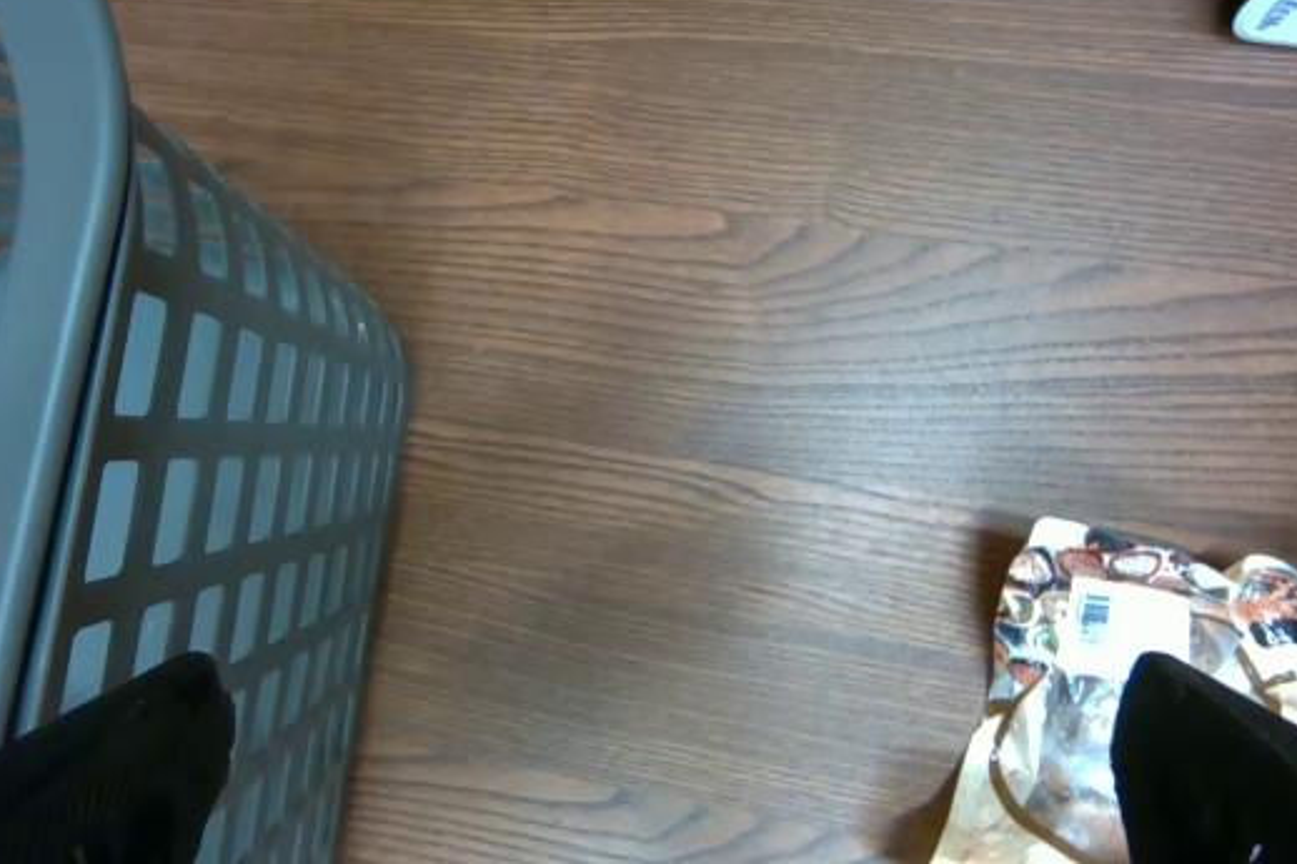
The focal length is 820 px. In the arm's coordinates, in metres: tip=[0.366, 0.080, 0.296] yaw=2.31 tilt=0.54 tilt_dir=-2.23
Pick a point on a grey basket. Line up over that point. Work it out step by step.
Grey basket: at (118, 401)
Going straight down, the gripper lands at: (687, 532)
Offset right in the image ≈ -0.111 m
Offset up in the image ≈ 0.040 m
Image right, in the arm's axes = (cos(yaw), sin(yaw)) = (cos(2.31), sin(2.31)) = (-0.674, 0.739)
Image up, in the arm's axes = (-sin(yaw), cos(yaw)) = (-0.739, -0.674)
Move = offset right × image right + offset up × image up = -0.111 × (-0.674, 0.739) + 0.040 × (-0.739, -0.674) = (0.045, -0.109) m
Goal = tip + move = (0.366, 0.080) + (0.045, -0.109) = (0.411, -0.029) m
Length of the move = √(0.045² + (-0.109)²) = 0.118 m
Already lined up (within 0.02 m)? 0.118 ≥ 0.02, so no
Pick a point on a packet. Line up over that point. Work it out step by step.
Packet: at (1110, 599)
Going straight down, the gripper lands at: (687, 532)
Offset right in the image ≈ 0.184 m
Offset up in the image ≈ -0.023 m
Image right, in the arm's axes = (cos(yaw), sin(yaw)) = (cos(2.31), sin(2.31)) = (-0.674, 0.739)
Image up, in the arm's axes = (-sin(yaw), cos(yaw)) = (-0.739, -0.674)
Move = offset right × image right + offset up × image up = 0.184 × (-0.674, 0.739) + (-0.023) × (-0.739, -0.674) = (-0.107, 0.151) m
Goal = tip + move = (0.366, 0.080) + (-0.107, 0.151) = (0.259, 0.231) m
Length of the move = √((-0.107)² + 0.151²) = 0.185 m
Already lined up (within 0.02 m)? 0.185 ≥ 0.02, so no
